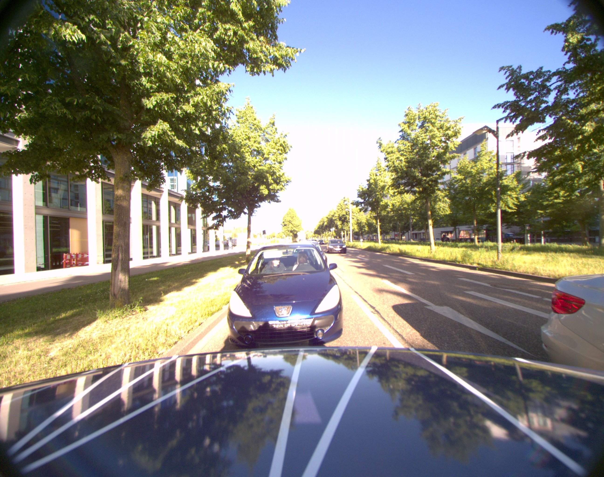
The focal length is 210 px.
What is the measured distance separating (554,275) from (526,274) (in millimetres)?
679

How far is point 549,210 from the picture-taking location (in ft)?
76.9

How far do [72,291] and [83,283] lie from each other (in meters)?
1.88

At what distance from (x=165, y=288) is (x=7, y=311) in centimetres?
354

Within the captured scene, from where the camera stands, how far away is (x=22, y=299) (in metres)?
6.73

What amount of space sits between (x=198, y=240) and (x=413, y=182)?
27363mm

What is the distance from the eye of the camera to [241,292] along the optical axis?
132 inches

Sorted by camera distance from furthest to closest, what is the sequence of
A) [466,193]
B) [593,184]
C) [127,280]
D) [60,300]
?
[466,193], [593,184], [127,280], [60,300]

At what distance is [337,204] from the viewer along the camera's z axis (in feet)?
144

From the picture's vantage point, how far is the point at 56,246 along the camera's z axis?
46.1ft

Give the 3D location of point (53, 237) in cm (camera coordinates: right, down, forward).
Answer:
(-1635, -21, 1386)

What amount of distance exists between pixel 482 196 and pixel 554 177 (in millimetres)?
6979

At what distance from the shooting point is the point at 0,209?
11.4 meters

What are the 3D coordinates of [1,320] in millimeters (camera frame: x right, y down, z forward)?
(-6779, 1797, 4767)

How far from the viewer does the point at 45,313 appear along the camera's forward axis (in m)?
5.21

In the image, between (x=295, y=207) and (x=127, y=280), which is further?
(x=295, y=207)

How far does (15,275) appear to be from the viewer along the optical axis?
10950mm

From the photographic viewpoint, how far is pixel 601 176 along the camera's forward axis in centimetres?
1411

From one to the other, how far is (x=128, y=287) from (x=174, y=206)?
25.6 m

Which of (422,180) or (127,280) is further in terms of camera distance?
(422,180)

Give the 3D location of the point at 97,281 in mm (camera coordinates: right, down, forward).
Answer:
(-9420, 1831, 9707)

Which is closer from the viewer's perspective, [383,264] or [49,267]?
[383,264]

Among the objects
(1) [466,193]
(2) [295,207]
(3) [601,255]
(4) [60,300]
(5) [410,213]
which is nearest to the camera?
(4) [60,300]
